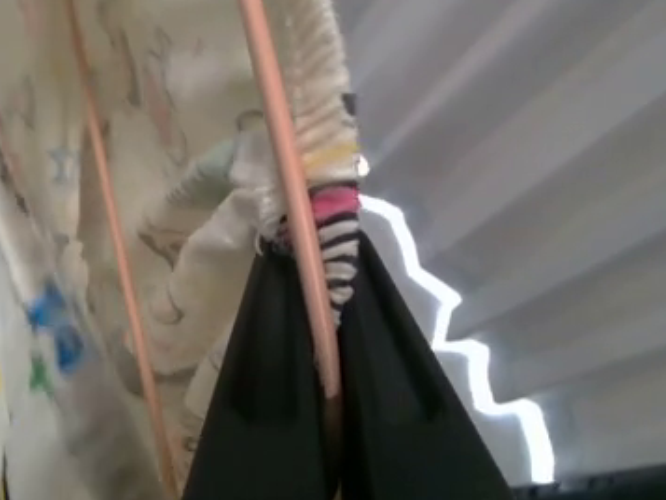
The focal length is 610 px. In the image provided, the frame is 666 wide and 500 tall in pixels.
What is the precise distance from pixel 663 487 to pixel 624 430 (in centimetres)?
88.1

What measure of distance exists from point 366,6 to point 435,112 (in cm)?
28.3

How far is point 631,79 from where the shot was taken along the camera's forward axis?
1.082m

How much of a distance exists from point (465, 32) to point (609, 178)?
39.2 cm

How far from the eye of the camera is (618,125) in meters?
1.129

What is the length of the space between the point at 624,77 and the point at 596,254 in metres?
0.341

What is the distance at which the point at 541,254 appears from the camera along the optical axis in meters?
1.343

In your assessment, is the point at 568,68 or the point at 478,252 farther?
the point at 478,252

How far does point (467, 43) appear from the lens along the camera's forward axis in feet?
4.100

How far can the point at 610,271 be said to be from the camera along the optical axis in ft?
4.037

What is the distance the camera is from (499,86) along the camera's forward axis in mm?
1243

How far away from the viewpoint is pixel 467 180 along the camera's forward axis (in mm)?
1399

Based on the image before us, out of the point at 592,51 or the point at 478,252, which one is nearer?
the point at 592,51

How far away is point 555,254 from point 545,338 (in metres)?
0.197

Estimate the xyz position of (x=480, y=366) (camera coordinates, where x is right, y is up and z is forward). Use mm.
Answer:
(326, -261, 1410)

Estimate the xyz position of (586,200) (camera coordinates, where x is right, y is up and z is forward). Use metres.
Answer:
(0.485, 0.096, 1.234)

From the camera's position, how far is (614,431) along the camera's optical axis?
138.4 centimetres

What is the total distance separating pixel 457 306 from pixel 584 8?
0.670 metres

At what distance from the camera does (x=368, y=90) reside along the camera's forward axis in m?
1.461

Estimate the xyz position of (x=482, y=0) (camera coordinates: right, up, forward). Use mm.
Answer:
(280, 474, 1189)

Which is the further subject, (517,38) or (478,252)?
(478,252)
